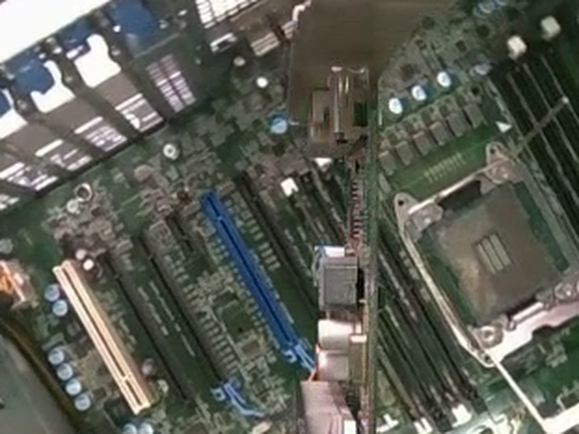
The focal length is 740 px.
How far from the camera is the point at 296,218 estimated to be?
0.382 m

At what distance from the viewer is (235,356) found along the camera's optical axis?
1.242ft

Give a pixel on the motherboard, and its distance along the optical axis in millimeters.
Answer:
[265,302], 371 millimeters

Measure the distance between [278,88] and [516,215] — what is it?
0.460 feet

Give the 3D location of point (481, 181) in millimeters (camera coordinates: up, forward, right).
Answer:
(18, 383, 100)

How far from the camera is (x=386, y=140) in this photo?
15.22 inches

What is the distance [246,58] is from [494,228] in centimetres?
15.4

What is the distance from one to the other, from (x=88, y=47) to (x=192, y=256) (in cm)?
13.2

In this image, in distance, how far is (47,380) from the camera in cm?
37.4

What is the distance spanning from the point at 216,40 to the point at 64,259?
137 millimetres

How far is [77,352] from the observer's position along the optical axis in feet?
1.237

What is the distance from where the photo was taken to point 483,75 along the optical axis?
0.389m

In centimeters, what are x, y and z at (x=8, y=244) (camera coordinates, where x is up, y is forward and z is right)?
(-1.5, 38.4, -14.7)

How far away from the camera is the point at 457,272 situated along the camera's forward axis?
0.380 m

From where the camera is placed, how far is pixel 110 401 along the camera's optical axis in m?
0.373
